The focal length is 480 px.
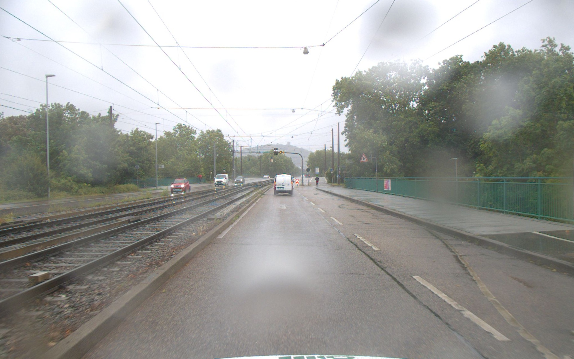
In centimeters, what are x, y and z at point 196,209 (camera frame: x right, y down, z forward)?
(-484, 160, 2456)

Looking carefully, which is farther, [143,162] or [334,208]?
[143,162]

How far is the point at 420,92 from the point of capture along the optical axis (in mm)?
71135

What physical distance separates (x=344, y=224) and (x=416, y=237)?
395cm

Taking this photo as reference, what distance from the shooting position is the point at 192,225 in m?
16.1

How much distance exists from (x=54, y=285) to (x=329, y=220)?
1230cm

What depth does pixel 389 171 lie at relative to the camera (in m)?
52.8

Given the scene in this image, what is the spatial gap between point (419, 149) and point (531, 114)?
42.1 metres

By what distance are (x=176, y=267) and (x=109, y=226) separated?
8117 millimetres

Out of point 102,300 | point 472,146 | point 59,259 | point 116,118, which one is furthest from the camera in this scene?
point 116,118

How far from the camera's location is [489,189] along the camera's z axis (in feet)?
64.3

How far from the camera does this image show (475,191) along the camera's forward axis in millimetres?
21058

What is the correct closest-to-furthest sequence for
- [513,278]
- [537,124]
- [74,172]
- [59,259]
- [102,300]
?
[102,300] → [513,278] → [59,259] → [537,124] → [74,172]

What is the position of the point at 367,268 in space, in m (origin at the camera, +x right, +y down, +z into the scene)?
(1.30, 1.50, 8.28)

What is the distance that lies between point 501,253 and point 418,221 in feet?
24.1

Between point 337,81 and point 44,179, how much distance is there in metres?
44.8

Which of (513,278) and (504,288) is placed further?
(513,278)

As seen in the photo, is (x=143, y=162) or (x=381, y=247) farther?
(x=143, y=162)

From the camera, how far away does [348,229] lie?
14.5m

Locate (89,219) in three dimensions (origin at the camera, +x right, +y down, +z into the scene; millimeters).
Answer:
(-8011, 1629, 19125)

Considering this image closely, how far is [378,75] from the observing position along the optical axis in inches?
2612

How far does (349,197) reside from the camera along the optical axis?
3514 cm

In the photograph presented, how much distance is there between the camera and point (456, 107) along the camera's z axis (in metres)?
61.9
